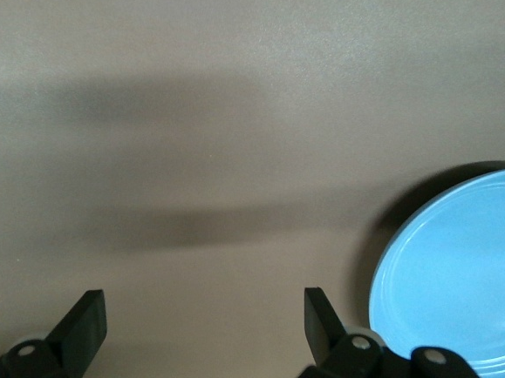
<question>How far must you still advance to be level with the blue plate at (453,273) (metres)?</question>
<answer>0.090</answer>
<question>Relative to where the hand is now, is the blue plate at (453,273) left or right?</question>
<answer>right</answer>
